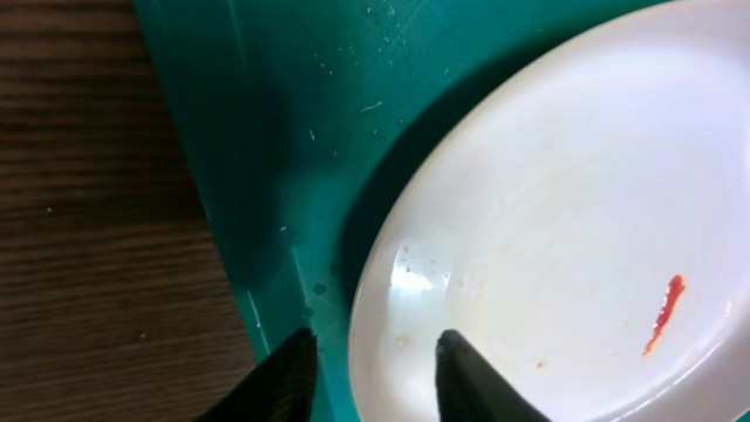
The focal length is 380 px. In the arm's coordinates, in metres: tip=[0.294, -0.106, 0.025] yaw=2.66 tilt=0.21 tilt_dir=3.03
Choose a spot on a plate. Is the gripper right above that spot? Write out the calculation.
Plate: pixel (560, 247)
Spot straight below the gripper: (358, 293)
Error right in the image ≈ 0.070 m
Error up in the image ≈ 0.008 m
Image right, in the arm's axes = (cos(yaw), sin(yaw)) = (cos(2.66), sin(2.66)) = (-0.886, 0.463)
Image up, in the arm's axes = (-sin(yaw), cos(yaw)) = (-0.463, -0.886)
Move = error right × image right + error up × image up = 0.070 × (-0.886, 0.463) + 0.008 × (-0.463, -0.886) = (-0.066, 0.025) m
Target = tip + move = (0.294, -0.106) + (-0.066, 0.025) = (0.228, -0.081) m
Distance to move = √((-0.066)² + 0.025²) = 0.071 m
Lined up (within 0.02 m)? 0.071 ≥ 0.02, so no
